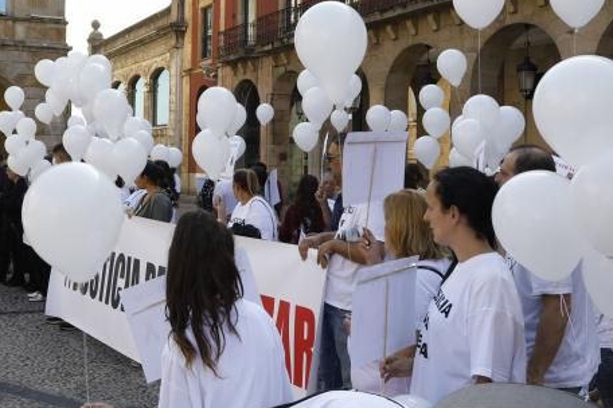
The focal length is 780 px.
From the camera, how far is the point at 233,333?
7.13ft

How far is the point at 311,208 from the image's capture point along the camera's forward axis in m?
7.61

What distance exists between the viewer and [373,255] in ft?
13.9

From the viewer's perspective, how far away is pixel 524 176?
287 centimetres

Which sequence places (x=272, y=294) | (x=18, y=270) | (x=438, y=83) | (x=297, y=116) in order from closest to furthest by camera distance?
1. (x=272, y=294)
2. (x=18, y=270)
3. (x=438, y=83)
4. (x=297, y=116)

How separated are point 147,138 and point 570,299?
279 inches

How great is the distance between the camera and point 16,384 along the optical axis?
17.6 ft

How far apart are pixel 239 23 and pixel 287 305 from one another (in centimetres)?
2121

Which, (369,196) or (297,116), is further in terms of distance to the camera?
(297,116)

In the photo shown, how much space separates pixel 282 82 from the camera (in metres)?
22.3

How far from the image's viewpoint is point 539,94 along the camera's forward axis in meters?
3.18

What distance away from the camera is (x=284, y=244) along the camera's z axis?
16.0 ft

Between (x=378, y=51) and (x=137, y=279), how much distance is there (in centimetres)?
1337

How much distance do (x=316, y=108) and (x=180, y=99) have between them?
21.1 meters

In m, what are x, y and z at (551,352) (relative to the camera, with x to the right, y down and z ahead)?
(0.91, 0.55, 3.20)

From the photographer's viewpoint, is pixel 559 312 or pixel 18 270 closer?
pixel 559 312

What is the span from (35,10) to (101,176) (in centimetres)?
2438

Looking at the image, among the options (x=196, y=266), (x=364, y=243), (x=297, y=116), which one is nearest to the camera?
(x=196, y=266)

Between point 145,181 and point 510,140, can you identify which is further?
point 510,140

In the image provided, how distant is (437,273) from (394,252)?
0.20 m

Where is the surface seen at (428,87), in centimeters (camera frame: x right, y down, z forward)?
(183, -180, 1227)

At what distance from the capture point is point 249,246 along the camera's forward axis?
203 inches

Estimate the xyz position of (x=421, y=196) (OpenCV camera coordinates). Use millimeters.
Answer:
(500, -40, 3614)
